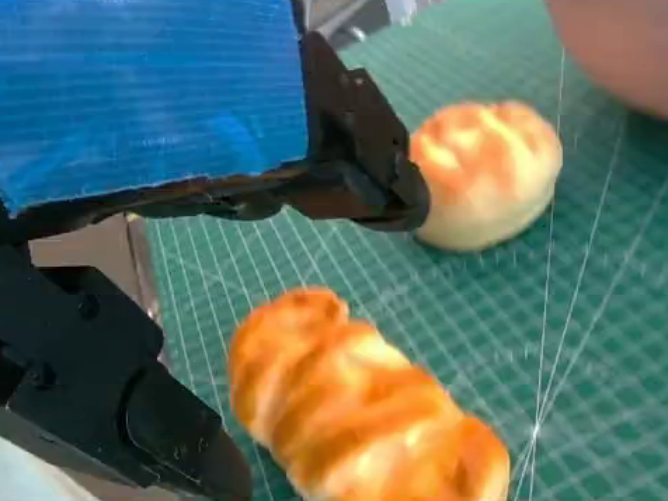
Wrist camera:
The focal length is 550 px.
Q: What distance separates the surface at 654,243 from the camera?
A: 23.7cm.
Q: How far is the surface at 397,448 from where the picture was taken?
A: About 16.1cm.
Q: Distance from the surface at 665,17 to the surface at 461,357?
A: Around 14.8cm.
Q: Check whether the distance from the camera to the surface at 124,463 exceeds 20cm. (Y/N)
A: N
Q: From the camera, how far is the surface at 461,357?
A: It's 22.6cm away.
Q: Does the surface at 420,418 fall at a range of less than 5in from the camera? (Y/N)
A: N
